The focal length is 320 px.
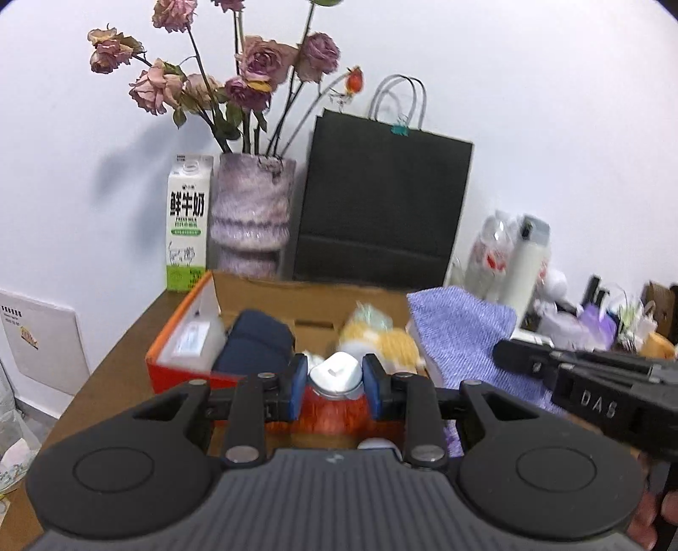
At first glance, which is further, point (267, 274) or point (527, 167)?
point (527, 167)

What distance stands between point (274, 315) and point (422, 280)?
9.80 inches

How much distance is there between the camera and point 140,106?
303 mm

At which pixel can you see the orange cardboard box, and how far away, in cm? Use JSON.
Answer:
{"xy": [182, 331], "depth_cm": 30.8}

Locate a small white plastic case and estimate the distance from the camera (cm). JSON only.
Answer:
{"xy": [336, 376], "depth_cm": 14.8}

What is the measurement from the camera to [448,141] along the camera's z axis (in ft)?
1.466

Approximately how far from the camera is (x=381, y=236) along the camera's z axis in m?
0.500

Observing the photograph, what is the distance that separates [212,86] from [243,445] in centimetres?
49.5

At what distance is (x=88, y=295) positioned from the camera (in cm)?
60.4

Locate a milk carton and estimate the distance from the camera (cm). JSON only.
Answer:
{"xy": [189, 221], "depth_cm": 47.2}

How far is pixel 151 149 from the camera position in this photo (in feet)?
1.672

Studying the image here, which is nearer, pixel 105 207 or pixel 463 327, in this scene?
pixel 463 327

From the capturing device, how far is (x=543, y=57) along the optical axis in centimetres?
47.2

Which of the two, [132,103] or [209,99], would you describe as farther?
[132,103]

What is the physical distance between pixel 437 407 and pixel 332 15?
2.144ft

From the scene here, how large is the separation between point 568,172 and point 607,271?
0.364 metres

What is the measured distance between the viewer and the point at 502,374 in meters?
0.193

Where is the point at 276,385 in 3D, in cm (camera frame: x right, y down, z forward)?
(-2.2, 3.7, 10.9)

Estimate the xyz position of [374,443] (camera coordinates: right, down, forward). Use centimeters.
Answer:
(3.4, 14.6, 26.1)

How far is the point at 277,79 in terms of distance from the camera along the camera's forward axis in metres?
0.333
